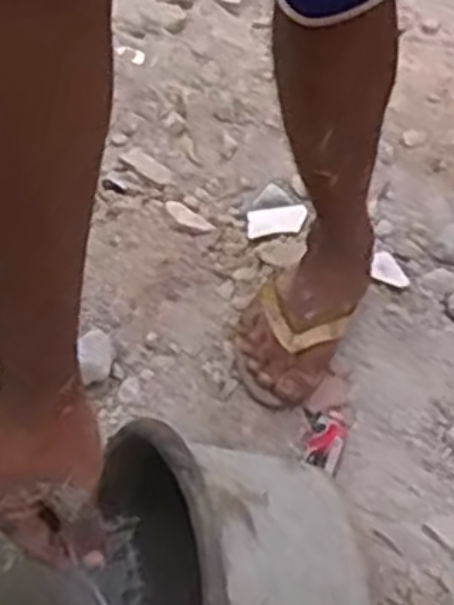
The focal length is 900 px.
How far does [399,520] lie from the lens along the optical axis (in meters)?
0.85

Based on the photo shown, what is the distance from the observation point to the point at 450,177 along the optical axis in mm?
1165

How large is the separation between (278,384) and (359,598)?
281 mm

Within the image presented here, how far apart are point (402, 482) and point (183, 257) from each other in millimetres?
337

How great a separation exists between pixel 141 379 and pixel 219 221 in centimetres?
24.9

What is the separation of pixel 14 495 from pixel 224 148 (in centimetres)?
75.9

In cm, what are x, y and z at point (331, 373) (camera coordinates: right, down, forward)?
(10.4, 7.0, 95.3)

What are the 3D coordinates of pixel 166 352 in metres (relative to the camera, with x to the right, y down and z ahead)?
(-0.065, 0.050, 0.955)

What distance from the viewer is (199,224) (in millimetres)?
1083

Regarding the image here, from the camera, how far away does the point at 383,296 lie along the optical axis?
1.03m

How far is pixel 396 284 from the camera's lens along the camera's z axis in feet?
3.42

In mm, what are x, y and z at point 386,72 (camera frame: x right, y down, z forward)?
(136, -198, 777)

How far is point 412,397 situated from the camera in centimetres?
95.3

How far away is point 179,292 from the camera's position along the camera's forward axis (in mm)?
1006

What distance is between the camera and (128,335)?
0.96 meters

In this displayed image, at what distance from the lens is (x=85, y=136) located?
427 millimetres
